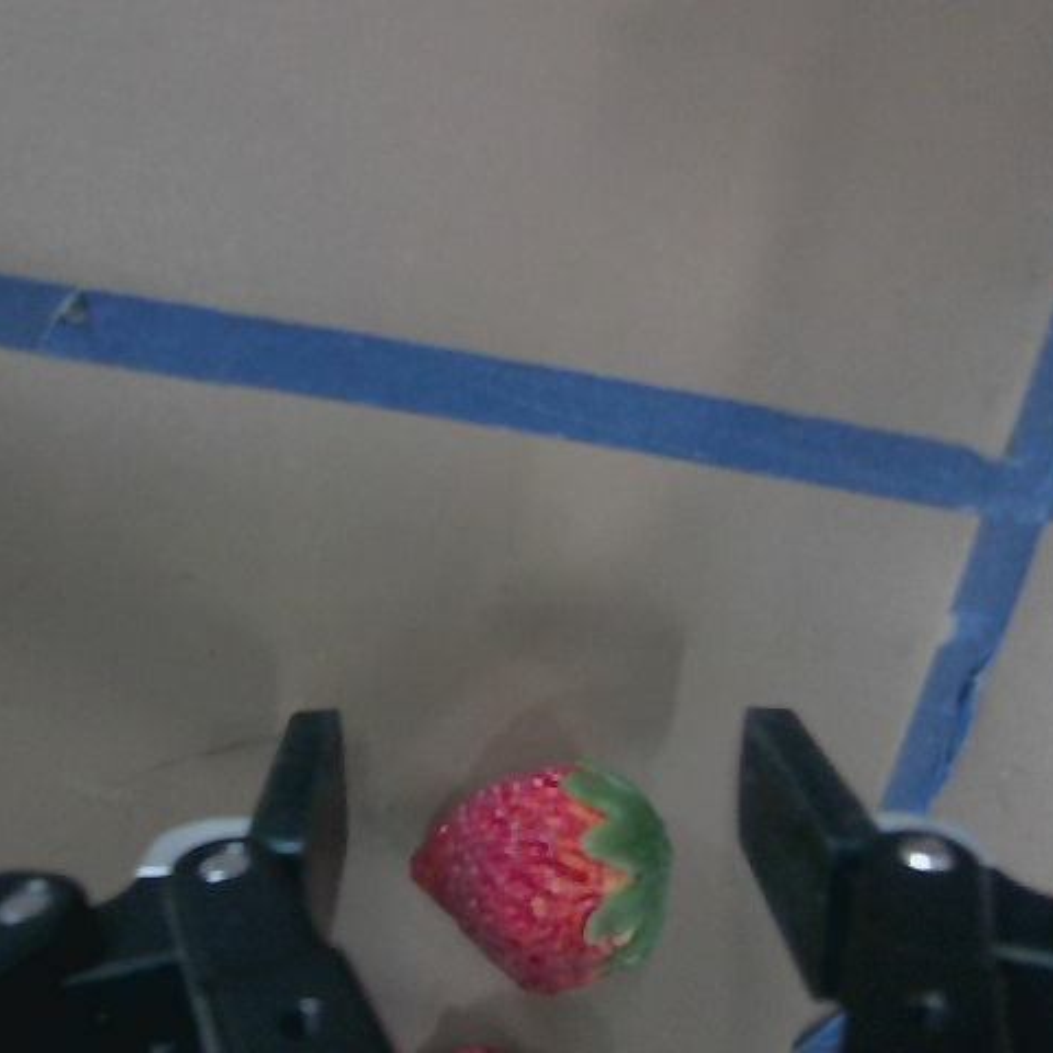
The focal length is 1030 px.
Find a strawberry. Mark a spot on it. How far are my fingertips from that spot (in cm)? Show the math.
Where the fingertips would meet: at (543, 771), depth: about 15.9 cm
Strawberry: at (547, 865), depth: about 13.7 cm
Forward = object depth - fingertip depth = 13.7 - 15.9 = -2.2 cm
Right of the fingertips: about -0.1 cm
Down from the fingertips: about 0.7 cm
Total distance = sqrt(forward^2 + right^2 + down^2) = sqrt((-2.2)^2 + (-0.1)^2 + 0.7^2) = 2.3 cm
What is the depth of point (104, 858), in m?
0.162
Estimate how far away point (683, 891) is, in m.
0.169
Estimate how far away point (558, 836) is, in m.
0.138
